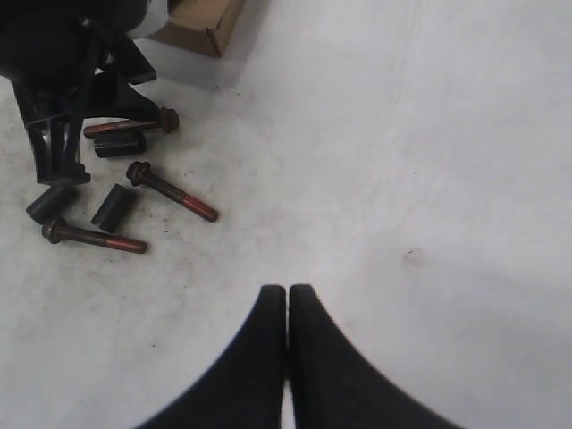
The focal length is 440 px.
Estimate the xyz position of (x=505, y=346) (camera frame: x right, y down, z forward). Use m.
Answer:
(0.146, 0.101, 0.295)

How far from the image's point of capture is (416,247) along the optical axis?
0.313 m

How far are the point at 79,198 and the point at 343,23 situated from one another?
25.0cm

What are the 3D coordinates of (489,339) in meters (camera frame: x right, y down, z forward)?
(0.136, 0.097, 0.297)

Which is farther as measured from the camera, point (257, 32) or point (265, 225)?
point (257, 32)

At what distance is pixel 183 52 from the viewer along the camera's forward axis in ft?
1.182

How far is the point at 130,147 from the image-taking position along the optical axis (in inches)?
13.06

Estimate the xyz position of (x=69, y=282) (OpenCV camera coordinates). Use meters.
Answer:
(-0.160, 0.065, 0.324)

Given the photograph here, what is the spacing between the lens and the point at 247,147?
33.9cm

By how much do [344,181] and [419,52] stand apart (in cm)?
12.1

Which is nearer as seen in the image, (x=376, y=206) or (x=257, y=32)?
(x=376, y=206)

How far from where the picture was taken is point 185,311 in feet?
1.031

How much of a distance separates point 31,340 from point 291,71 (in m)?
0.278

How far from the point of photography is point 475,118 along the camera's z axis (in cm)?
33.2

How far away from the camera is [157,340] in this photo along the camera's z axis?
311 mm

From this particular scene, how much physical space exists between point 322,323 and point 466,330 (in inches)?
9.61

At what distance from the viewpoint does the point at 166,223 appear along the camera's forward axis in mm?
329

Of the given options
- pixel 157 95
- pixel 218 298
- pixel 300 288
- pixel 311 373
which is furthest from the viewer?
pixel 157 95

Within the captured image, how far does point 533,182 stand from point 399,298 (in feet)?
0.423

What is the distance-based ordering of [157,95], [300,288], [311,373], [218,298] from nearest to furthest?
[311,373]
[300,288]
[218,298]
[157,95]

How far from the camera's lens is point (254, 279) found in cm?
31.6

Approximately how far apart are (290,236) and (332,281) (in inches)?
1.75
